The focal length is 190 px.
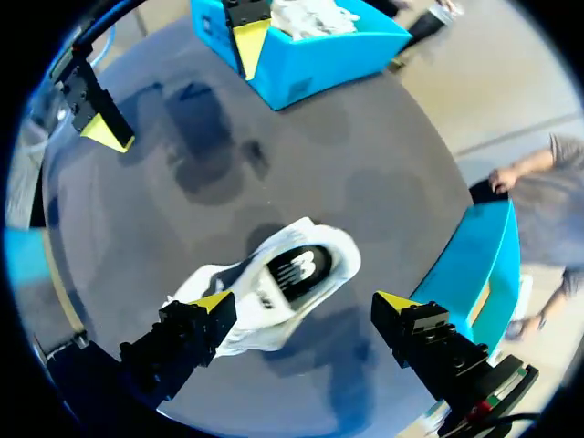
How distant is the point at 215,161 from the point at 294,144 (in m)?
0.12

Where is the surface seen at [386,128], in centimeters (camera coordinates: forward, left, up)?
(31.4, -15.8, 18.6)

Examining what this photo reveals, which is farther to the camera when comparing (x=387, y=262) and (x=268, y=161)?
(x=387, y=262)

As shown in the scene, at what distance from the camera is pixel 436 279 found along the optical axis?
0.962 feet

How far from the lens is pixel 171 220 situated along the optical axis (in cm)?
23.0

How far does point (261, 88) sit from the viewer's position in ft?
0.79

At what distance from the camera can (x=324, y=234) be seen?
0.17 meters

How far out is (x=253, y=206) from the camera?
0.26 m

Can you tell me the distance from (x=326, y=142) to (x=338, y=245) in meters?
0.19

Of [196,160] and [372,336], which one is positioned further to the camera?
[372,336]

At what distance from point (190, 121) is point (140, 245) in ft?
0.69

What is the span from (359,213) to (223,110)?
10.89 inches

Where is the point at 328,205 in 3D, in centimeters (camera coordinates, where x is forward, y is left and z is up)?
(28.2, -3.6, 2.7)

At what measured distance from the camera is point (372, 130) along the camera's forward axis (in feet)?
1.01

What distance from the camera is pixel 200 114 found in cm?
24.2

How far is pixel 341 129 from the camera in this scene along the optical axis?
293 millimetres

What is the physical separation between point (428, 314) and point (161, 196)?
32.3 centimetres

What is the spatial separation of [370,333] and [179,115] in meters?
0.51

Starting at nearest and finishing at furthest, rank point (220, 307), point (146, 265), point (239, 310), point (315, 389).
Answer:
point (220, 307) → point (239, 310) → point (146, 265) → point (315, 389)

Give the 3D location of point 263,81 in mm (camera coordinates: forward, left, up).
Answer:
(225, 62, 213)

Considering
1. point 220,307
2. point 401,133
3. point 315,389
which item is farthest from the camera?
point 401,133

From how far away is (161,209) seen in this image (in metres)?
0.23

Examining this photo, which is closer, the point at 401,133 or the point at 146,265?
the point at 146,265
